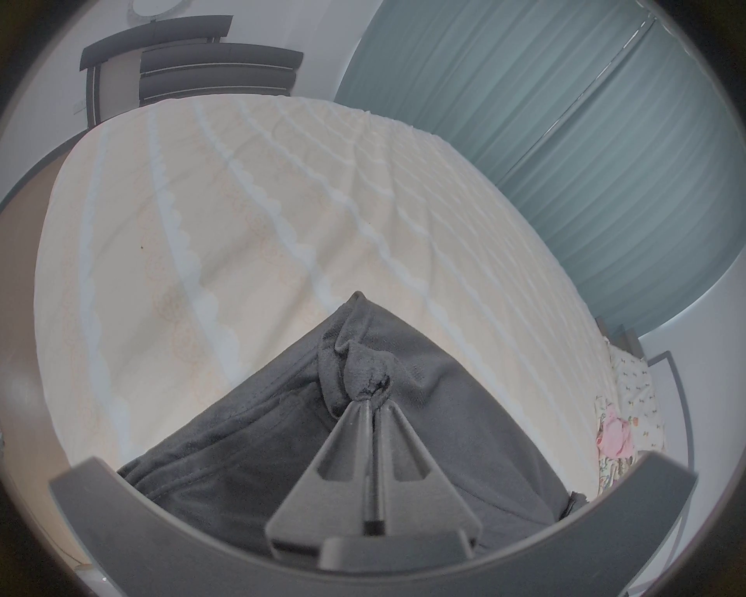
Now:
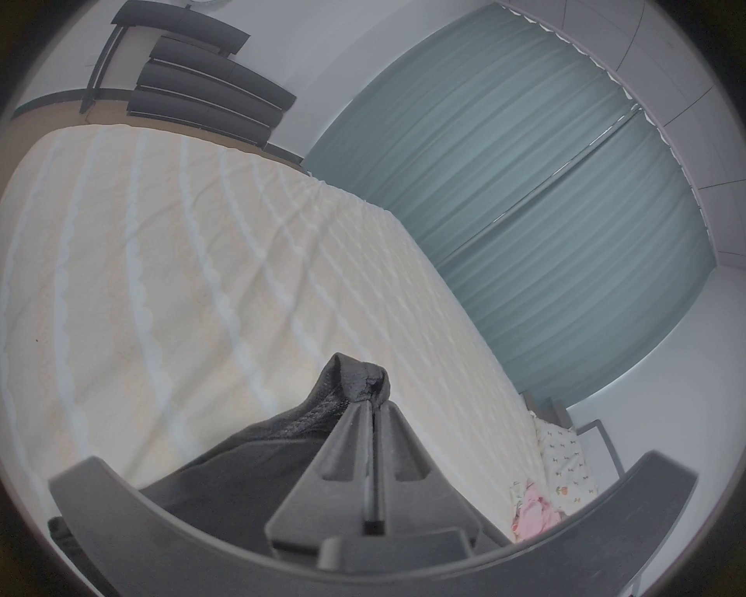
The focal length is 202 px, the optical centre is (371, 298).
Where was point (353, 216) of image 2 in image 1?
[408, 138]
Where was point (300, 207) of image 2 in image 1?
[361, 132]
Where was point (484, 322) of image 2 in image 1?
[553, 241]
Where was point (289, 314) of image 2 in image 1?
[392, 204]
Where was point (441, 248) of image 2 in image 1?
[498, 166]
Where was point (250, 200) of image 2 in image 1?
[317, 130]
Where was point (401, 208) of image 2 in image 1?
[446, 131]
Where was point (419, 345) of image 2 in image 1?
[502, 245]
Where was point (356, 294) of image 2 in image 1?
[438, 196]
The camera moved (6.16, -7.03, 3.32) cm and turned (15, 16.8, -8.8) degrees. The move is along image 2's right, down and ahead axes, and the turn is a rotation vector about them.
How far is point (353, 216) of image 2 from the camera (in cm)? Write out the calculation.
Match in image 1: (408, 138)
Lens distortion: too large to triangulate
Depth ≈ 61.9 cm
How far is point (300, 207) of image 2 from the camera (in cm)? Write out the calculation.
Match in image 1: (361, 132)
Lens distortion: too large to triangulate
Depth ≈ 40.7 cm
